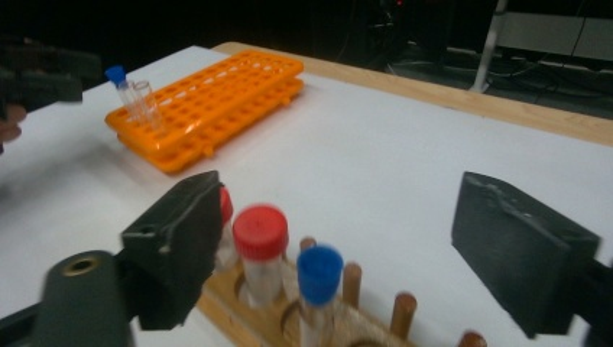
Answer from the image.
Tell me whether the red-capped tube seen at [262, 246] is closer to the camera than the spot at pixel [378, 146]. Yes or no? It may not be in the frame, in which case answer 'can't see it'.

Yes

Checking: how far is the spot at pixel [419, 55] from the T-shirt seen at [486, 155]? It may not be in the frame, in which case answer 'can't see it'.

can't see it

